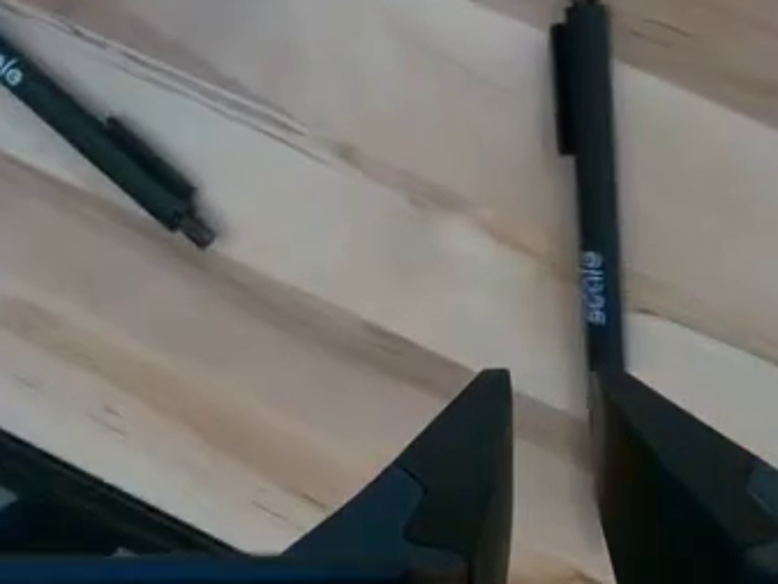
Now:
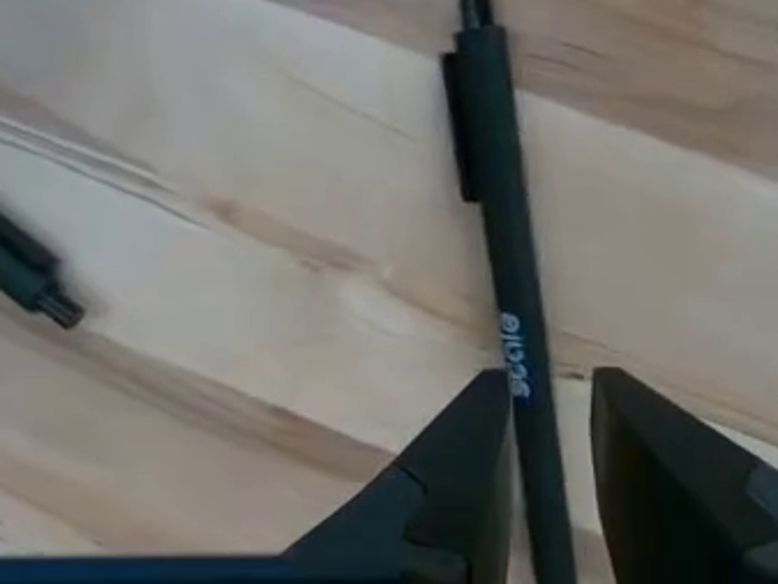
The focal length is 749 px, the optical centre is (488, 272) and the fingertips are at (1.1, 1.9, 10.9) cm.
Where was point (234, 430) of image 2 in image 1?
[335, 345]
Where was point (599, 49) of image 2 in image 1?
[683, 28]
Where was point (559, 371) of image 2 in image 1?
[629, 305]
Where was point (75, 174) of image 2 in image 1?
[218, 115]
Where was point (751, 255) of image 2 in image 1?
out of view
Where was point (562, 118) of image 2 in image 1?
[649, 87]
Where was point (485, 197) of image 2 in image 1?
[579, 151]
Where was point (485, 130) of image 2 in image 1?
[584, 94]
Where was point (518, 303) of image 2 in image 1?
[600, 243]
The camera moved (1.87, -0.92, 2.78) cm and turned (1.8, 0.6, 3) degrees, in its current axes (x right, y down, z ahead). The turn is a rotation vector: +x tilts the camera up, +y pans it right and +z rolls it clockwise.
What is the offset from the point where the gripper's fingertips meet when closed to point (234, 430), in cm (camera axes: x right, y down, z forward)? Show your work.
In image 1: (335, 345)
Lens distortion: small
Corrected for the turn = (335, 345) rotated by (-1.8, -0.6, -3) degrees = (331, 377)
Parallax in x = 331 - 234 = 97 px
Pixels from centre = 331 - 488 = -157 px
Depth = (focal length × move right - pixels from centre × move ahead) / parallax = (749 × 1.87 - (-157) × 2.78) / 97 = (1400.63 - (-436.46)) / 97 = 1837.09 / 97 = 18.9 cm
Right of the camera = (x - centre x) × depth / focal length = (234 - 488) × 18.9 / 749 = -6.4 cm
Down from the camera = (y - centre y) × depth / focal length = (430 - 272) × 18.9 / 749 = 4.0 cm
Offset = (right, down, depth) - fingertips = (-6.4, 4.0, 18.9) - (1.1, 1.9, 10.9) = (-7.5, 2.1, 8.0) cm
Between the fingers? no
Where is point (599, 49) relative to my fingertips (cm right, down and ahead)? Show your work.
In image 1: (683, 28)
Lens distortion: small
Corrected for the turn = (683, 28) rotated by (-1.8, -0.6, -3) degrees = (661, 45)
Parallax in x = 661 - 599 = 62 px
Pixels from centre = 661 - 488 = 173 px
Depth = (focal length × move right - pixels from centre × move ahead) / parallax = (749 × 1.87 - 173 × 2.78) / 62 = (1400.63 - 480.94) / 62 = 919.69 / 62 = 14.8 cm
Right of the camera = (x - centre x) × depth / focal length = (599 - 488) × 14.8 / 749 = 2.2 cm
Down from the camera = (y - centre y) × depth / focal length = (49 - 272) × 14.8 / 749 = -4.4 cm
Offset = (right, down, depth) - fingertips = (2.2, -4.4, 14.8) - (1.1, 1.9, 10.9) = (1.1, -6.3, 3.9) cm
Between the fingers? no
